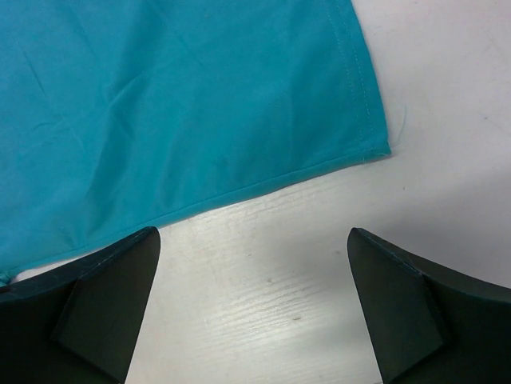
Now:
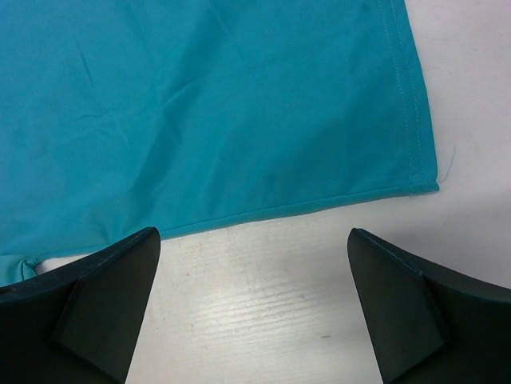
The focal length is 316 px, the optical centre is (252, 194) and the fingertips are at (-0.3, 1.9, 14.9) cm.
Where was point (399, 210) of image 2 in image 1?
[356, 179]
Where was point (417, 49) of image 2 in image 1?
[356, 10]
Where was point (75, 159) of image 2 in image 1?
[35, 169]
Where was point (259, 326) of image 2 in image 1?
[230, 315]
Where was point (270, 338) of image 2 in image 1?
[242, 326]
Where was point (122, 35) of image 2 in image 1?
[66, 39]
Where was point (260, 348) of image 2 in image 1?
[233, 337]
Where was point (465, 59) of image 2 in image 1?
[406, 14]
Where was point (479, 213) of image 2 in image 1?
[437, 172]
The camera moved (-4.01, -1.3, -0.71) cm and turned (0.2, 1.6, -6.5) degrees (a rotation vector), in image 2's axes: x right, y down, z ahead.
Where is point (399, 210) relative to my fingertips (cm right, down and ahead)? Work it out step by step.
In image 1: (356, 179)
Lens distortion: small
Corrected for the turn = (356, 179) rotated by (-0.2, -1.6, 6.5) degrees = (347, 191)
Disparity in x = 347 - 399 = -52 px
Pixels from centre = 347 - 252 = 95 px
Depth = (focal length * move right - pixels from centre * move ahead) / disparity = (316 * (-4.01) - 95 * (-0.71)) / (-52) = (-1267.16 - (-67.45)) / (-52) = -1199.71 / (-52) = 23.1 cm
Right of the camera ≈ 10.9 cm
Down from the camera ≈ 1.2 cm
Offset = (right, down, depth) - fingertips = (10.9, 1.2, 23.1) - (-0.3, 1.9, 14.9) = (11.2, -0.7, 8.2) cm
Would the fingertips close on that exact spot? no
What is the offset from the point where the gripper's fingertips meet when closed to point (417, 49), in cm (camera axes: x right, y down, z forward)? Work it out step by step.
In image 1: (356, 10)
Lens distortion: small
Corrected for the turn = (356, 10) rotated by (-0.2, -1.6, 6.5) degrees = (366, 26)
Disparity in x = 366 - 417 = -51 px
Pixels from centre = 366 - 252 = 114 px
Depth = (focal length * move right - pixels from centre * move ahead) / disparity = (316 * (-4.01) - 114 * (-0.71)) / (-51) = (-1267.16 - (-80.94)) / (-51) = -1186.22 / (-51) = 23.3 cm
Right of the camera ≈ 12.4 cm
Down from the camera ≈ -10.9 cm
Offset = (right, down, depth) - fingertips = (12.4, -10.9, 23.3) - (-0.3, 1.9, 14.9) = (12.7, -12.8, 8.4) cm
Would the fingertips close on that exact spot? no
